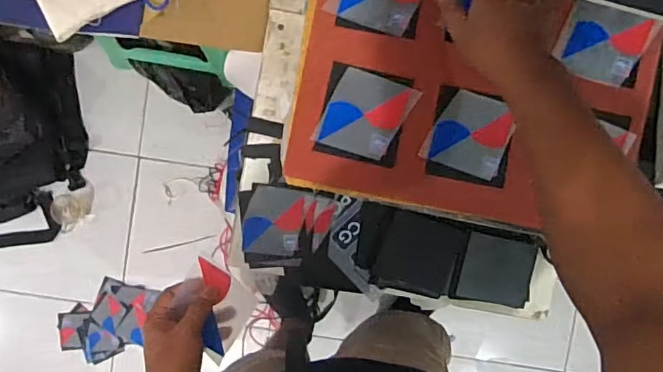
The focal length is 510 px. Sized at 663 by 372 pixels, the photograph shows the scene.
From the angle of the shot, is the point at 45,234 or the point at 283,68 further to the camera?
the point at 45,234

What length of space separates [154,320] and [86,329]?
88.9 cm

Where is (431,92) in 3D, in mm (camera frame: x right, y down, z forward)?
(108, -101, 579)

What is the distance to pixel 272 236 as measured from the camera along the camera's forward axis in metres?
0.69

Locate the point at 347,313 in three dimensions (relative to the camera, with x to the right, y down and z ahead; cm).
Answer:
(4.0, 32.7, 127.9)

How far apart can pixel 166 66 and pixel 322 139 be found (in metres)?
0.80

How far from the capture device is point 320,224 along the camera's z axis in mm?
705

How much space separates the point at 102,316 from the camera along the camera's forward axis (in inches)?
48.81

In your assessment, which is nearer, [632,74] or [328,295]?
[632,74]

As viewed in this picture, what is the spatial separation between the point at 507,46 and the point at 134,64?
3.258 ft

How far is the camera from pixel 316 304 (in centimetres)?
129.2

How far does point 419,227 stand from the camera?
2.328 feet

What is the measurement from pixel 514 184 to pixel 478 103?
3.84 inches

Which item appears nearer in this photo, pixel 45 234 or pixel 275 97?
pixel 275 97

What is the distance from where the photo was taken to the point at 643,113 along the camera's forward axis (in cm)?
60.5

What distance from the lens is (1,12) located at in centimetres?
69.4

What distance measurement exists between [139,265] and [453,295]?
87.0 cm

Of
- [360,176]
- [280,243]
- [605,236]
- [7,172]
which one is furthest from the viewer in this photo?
[7,172]

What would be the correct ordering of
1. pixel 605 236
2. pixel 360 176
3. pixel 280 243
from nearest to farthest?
pixel 605 236 < pixel 360 176 < pixel 280 243

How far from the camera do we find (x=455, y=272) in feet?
2.34

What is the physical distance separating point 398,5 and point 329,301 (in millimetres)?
888

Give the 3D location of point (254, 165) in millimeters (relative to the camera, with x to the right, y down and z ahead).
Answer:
(-109, -28, 699)

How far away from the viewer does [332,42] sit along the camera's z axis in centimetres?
56.7
